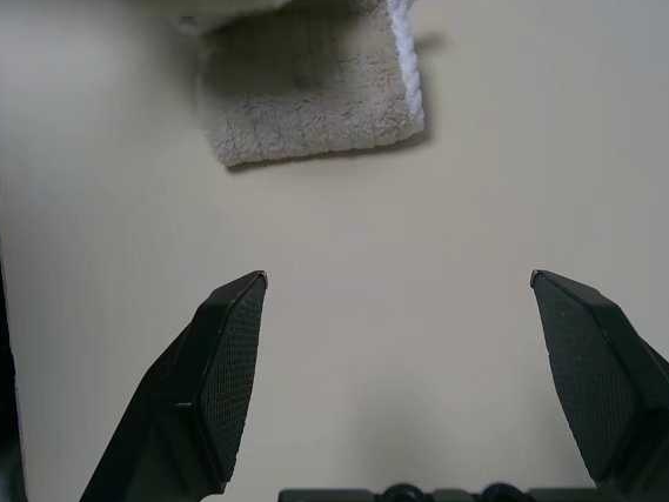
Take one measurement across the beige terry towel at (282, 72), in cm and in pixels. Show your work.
Real size ≈ 12.2 cm
Edge pixels: (198, 83), (415, 55)
Size in pixels = √((415 - 198)² + (83 - 55)²) = 219 px
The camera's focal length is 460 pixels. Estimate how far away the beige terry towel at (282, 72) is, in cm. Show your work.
Distance from the camera = focal length × real size / size in pixels = 460 × 12.2 / 219 = 25.6 cm
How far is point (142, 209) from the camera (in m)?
0.260
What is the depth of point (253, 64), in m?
0.254
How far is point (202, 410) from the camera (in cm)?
7.9
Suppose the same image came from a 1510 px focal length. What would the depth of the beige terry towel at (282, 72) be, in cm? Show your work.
Distance from the camera = focal length × real size / size in pixels = 1510 × 12.2 / 219 = 84.1 cm
